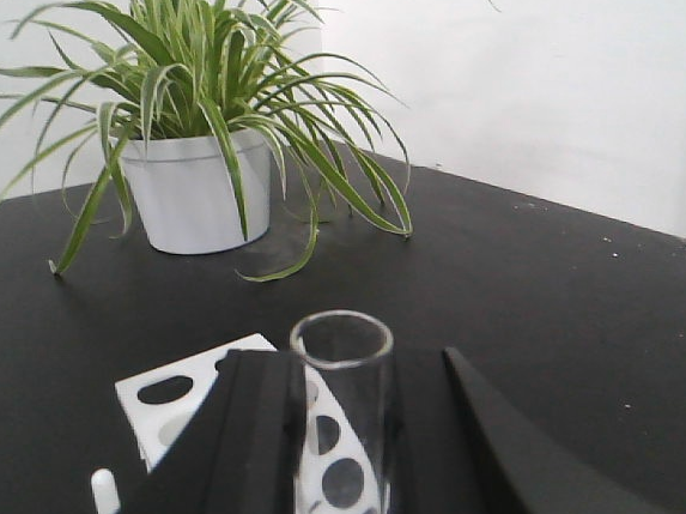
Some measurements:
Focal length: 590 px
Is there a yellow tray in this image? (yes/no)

no

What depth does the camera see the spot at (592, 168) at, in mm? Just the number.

664

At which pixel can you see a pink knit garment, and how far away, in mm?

not found

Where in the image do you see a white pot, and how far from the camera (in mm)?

(195, 193), 606 millimeters

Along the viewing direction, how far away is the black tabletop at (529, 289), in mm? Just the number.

517

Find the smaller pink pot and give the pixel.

can't see any smaller pink pot

